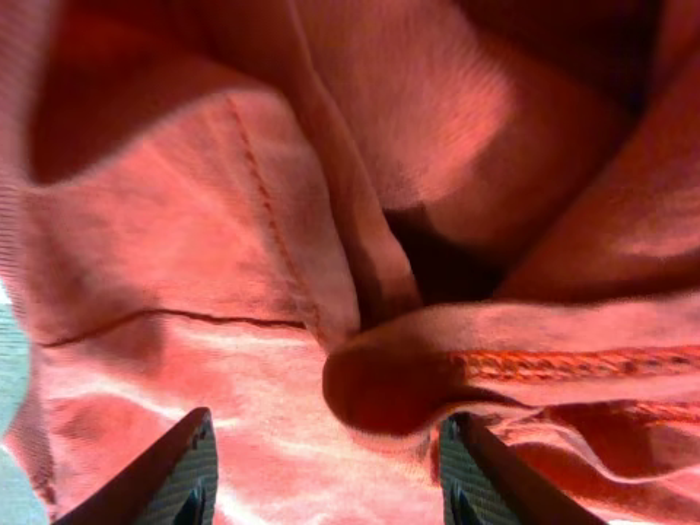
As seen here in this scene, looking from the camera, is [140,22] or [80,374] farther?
[80,374]

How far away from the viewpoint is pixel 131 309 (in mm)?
102

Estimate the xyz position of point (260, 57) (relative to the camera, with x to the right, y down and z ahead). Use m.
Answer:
(-0.013, -0.030, 0.070)

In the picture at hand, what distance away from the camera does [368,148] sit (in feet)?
0.26

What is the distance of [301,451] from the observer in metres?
0.14

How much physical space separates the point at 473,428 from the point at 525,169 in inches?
1.76

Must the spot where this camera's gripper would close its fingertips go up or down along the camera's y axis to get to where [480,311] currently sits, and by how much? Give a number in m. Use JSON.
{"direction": "up", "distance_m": 0.025}

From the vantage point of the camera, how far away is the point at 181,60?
0.07m

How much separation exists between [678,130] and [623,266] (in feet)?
0.07

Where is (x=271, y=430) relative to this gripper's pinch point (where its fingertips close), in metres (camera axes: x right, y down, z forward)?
(-0.017, 0.013, 0.034)

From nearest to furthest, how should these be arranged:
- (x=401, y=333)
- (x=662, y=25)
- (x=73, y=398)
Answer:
1. (x=662, y=25)
2. (x=401, y=333)
3. (x=73, y=398)

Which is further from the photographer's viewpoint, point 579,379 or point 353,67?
point 579,379

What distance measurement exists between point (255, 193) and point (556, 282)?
5.3 cm

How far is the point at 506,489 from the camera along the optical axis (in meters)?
0.06

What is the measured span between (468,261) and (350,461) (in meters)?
0.08

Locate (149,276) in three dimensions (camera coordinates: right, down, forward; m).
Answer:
(-0.042, 0.003, 0.096)

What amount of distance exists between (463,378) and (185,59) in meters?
0.07

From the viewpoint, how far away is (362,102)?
0.07 metres

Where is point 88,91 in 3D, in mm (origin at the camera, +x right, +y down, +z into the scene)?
(-41, -27, 72)

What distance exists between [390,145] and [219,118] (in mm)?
27

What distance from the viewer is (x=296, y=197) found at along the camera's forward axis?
3.11 inches

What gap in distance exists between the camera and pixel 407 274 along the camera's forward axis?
0.09 metres

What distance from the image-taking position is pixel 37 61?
0.07 meters

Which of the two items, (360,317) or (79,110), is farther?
(360,317)

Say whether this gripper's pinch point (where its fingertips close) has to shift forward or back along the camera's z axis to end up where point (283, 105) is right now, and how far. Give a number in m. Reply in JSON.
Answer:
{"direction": "back", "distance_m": 0.026}

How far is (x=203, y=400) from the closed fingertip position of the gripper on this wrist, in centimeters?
4.1

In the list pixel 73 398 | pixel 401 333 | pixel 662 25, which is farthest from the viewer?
pixel 73 398
